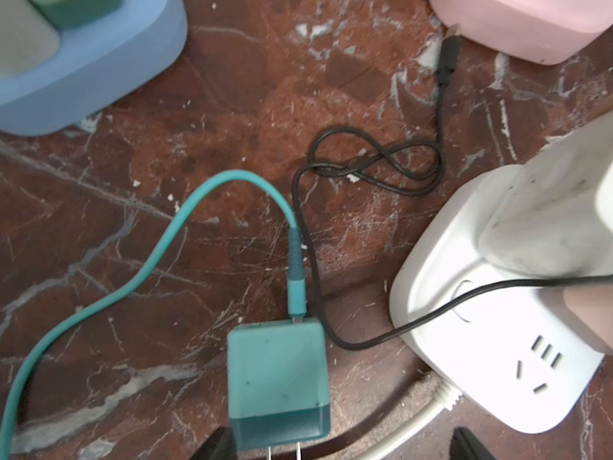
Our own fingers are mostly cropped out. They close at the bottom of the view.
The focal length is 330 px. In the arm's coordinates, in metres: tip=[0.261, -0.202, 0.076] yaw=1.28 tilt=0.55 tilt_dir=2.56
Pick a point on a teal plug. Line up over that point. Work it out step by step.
Teal plug: pixel (277, 379)
Going straight down, the gripper lands at: (322, 398)
Offset right in the picture: about -0.018 m
Offset up in the picture: about 0.008 m
Picture right, in the arm's axes = (cos(yaw), sin(yaw)) = (cos(1.28), sin(1.28)) = (0.287, 0.958)
Picture up, in the arm's axes = (-sin(yaw), cos(yaw)) = (-0.958, 0.287)
Move = offset right * picture right + offset up * picture up = -0.018 * (0.287, 0.958) + 0.008 * (-0.958, 0.287) = (-0.013, -0.015) m
New position = tip + move = (0.261, -0.202) + (-0.013, -0.015) = (0.248, -0.217) m
Distance to move = sqrt((-0.013)^2 + (-0.015)^2) = 0.01985 m
Lined up to begin with (within 0.02 m)? 0.01985 < 0.02, so yes
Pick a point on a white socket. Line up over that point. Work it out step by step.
White socket: pixel (510, 369)
Going straight down, the gripper lands at: (322, 398)
Offset right in the picture: about 0.085 m
Offset up in the picture: about 0.008 m
Picture right, in the arm's axes = (cos(yaw), sin(yaw)) = (cos(1.28), sin(1.28)) = (0.287, 0.958)
Picture up, in the arm's axes = (-sin(yaw), cos(yaw)) = (-0.958, 0.287)
Move = offset right * picture right + offset up * picture up = 0.085 * (0.287, 0.958) + 0.008 * (-0.958, 0.287) = (0.017, 0.084) m
New position = tip + move = (0.261, -0.202) + (0.017, 0.084) = (0.278, -0.118) m
Distance to move = sqrt(0.017^2 + 0.084^2) = 0.086 m
Lined up to begin with (within 0.02 m)? 0.086 >= 0.02, so no
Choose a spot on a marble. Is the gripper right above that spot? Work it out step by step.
Marble: pixel (80, 273)
Going straight down, the gripper lands at: (322, 398)
Offset right in the picture: about -0.104 m
Offset up in the picture: about 0.049 m
Picture right, in the arm's axes = (cos(yaw), sin(yaw)) = (cos(1.28), sin(1.28)) = (0.287, 0.958)
Picture up, in the arm's axes = (-sin(yaw), cos(yaw)) = (-0.958, 0.287)
Move = offset right * picture right + offset up * picture up = -0.104 * (0.287, 0.958) + 0.049 * (-0.958, 0.287) = (-0.077, -0.086) m
New position = tip + move = (0.261, -0.202) + (-0.077, -0.086) = (0.184, -0.288) m
Distance to move = sqrt((-0.077)^2 + (-0.086)^2) = 0.115 m
Lined up (within 0.02 m)? 0.115 >= 0.02, so no
